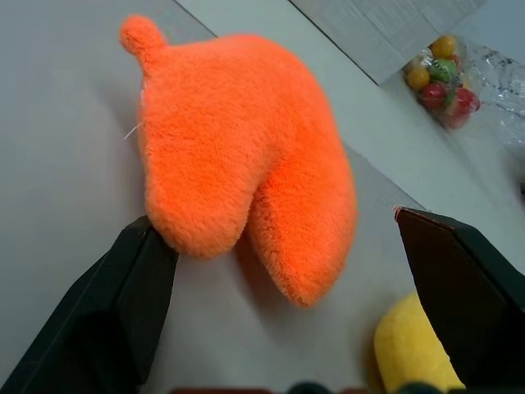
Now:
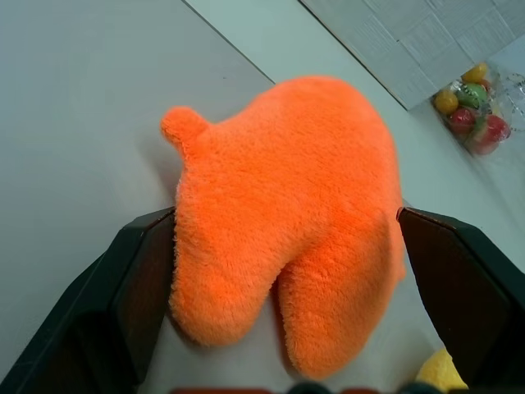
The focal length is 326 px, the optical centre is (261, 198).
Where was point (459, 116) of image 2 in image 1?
[431, 91]
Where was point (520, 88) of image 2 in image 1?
[487, 59]
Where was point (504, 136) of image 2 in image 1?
[474, 108]
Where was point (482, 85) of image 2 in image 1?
[452, 60]
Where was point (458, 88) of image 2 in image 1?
[429, 63]
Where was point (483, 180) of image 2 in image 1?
[457, 153]
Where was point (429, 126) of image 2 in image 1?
[401, 101]
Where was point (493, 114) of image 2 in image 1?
[463, 87]
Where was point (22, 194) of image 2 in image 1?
out of view
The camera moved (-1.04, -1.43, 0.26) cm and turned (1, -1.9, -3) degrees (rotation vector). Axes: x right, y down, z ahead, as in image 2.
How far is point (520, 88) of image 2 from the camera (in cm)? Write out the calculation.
Same point in image 1: (487, 59)
Lens distortion: too large to triangulate
Depth ≈ 34.5 cm
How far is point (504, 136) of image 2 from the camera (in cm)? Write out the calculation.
Same point in image 1: (474, 108)
Lens distortion: too large to triangulate
Depth ≈ 36.3 cm
